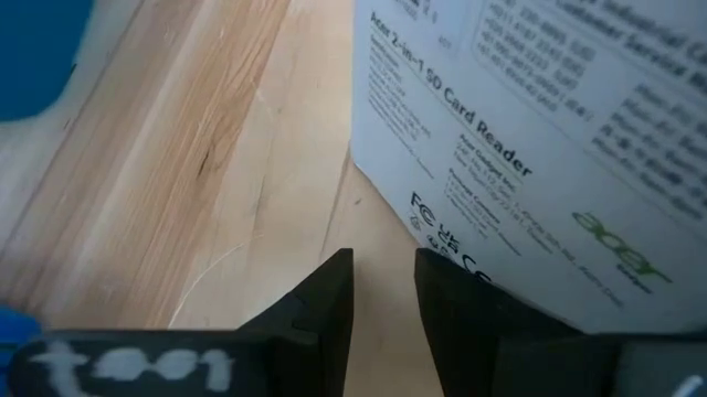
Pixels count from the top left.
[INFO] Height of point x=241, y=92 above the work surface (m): 0.000
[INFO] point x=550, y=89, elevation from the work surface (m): 0.077
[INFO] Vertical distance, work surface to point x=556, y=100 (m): 0.076
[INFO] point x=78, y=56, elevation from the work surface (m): 0.000
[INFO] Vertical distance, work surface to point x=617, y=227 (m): 0.068
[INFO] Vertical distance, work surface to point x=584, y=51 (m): 0.084
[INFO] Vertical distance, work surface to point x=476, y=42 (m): 0.075
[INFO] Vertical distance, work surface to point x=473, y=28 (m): 0.076
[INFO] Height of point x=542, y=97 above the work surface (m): 0.075
